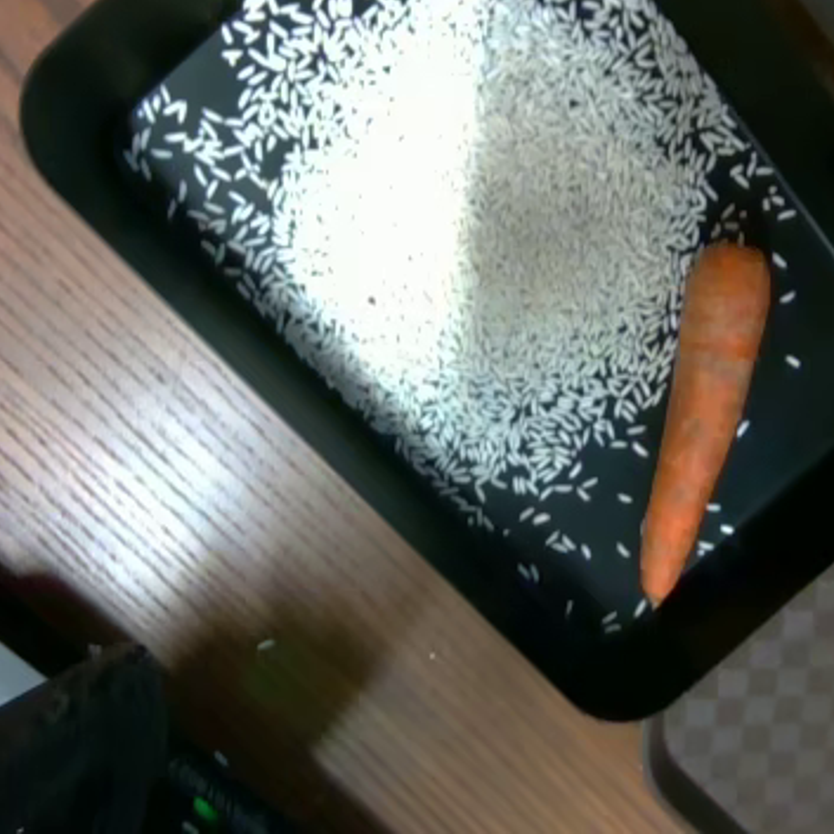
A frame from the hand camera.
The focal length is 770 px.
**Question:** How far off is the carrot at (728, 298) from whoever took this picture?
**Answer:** Looks like 9.8 inches.

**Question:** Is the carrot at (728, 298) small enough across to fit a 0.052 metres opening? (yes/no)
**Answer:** Yes.

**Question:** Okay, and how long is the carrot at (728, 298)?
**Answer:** Best guess, 4.7 inches.

